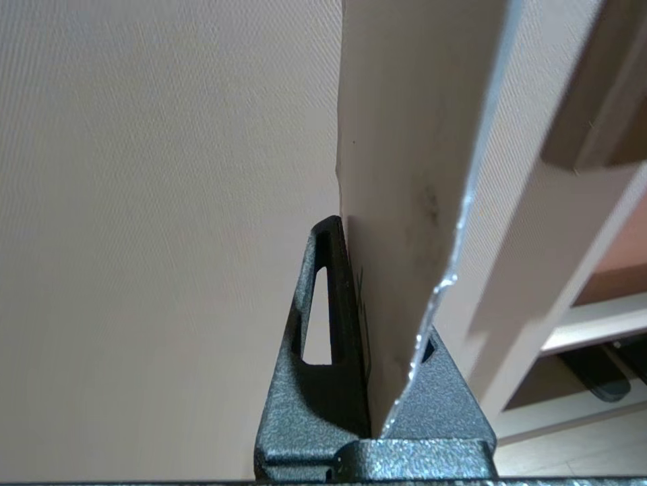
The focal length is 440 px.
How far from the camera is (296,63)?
16.9 centimetres

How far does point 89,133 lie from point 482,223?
8.44 inches

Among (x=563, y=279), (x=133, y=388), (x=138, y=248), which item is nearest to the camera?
(x=138, y=248)

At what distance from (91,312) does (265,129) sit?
133mm

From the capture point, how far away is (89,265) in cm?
20.2

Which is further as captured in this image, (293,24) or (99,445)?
(99,445)

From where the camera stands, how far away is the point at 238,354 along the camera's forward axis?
285mm

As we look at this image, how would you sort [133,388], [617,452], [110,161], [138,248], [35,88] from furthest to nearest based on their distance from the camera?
1. [617,452]
2. [133,388]
3. [138,248]
4. [110,161]
5. [35,88]

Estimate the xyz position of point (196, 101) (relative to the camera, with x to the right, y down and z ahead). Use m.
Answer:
(-0.049, -0.054, 0.167)

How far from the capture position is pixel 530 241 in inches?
11.61

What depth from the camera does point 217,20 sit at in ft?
0.495

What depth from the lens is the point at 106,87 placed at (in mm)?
154

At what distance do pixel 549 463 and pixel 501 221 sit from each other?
2.933ft

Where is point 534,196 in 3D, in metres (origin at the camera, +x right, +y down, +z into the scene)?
(0.124, -0.027, 0.264)

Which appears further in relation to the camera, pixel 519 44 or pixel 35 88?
pixel 519 44

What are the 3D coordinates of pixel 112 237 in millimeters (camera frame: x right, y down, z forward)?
(-96, -3, 195)

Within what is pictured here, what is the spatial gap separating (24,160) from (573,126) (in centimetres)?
24.4

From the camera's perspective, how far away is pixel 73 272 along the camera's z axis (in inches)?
7.95

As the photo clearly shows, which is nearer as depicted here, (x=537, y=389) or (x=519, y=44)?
(x=519, y=44)

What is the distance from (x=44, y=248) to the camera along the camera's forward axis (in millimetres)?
189

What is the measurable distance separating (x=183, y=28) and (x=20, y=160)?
3.14 inches

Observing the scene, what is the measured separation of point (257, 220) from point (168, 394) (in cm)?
15.4

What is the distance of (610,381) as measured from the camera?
96.3 cm
